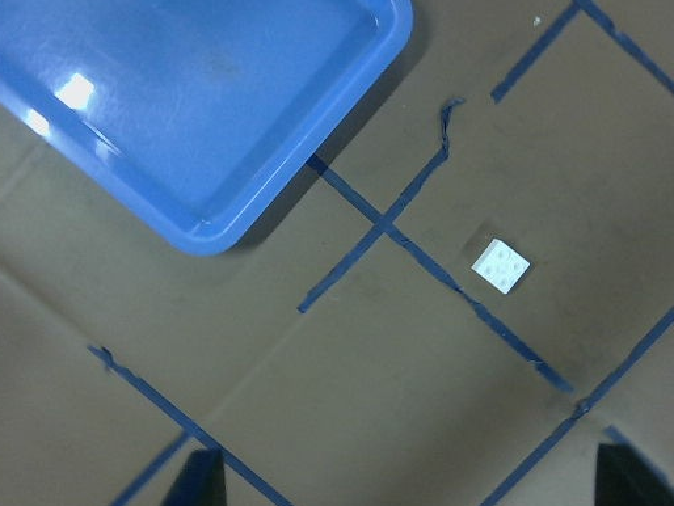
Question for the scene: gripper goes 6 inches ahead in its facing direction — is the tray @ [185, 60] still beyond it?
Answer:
yes
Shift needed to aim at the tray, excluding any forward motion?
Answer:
left 6.1 inches, up 6.8 inches
